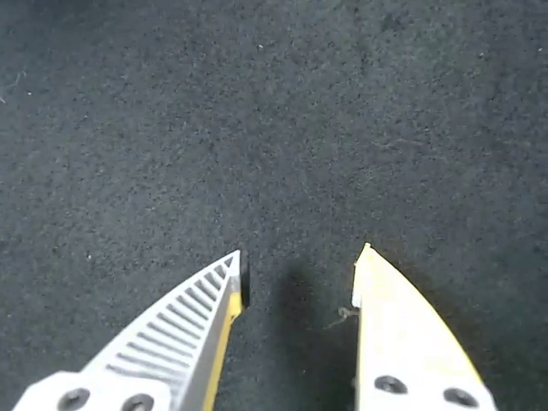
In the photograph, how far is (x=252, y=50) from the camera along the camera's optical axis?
0.155m

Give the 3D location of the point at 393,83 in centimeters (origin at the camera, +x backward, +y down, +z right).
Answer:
(-14.6, -4.4, 4.8)

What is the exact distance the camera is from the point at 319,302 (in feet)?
0.458

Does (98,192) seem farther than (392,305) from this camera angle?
Yes

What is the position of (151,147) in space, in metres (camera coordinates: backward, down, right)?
(-0.156, -0.021, -0.045)

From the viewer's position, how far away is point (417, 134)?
5.59 inches

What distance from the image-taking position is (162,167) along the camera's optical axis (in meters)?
0.154

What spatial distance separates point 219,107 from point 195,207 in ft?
0.134

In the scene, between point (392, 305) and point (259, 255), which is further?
point (259, 255)

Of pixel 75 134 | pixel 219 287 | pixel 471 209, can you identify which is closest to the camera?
pixel 219 287

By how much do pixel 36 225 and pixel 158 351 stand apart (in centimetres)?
10.5

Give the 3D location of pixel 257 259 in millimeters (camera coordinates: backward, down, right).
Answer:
(-144, 22, -3)

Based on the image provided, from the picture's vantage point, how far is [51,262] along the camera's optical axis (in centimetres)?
15.7

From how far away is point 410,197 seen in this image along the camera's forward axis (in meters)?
0.139

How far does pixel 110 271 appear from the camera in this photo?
0.501 ft

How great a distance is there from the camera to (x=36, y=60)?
6.67 inches

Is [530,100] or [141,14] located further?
[141,14]

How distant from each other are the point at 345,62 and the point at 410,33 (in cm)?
2.6

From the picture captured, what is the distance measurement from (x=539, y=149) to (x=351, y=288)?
0.081 m

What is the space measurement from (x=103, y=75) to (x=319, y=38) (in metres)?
0.090

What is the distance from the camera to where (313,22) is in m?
0.153

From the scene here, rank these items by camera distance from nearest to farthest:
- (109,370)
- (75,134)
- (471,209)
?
(109,370), (471,209), (75,134)

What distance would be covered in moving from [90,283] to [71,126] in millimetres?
65
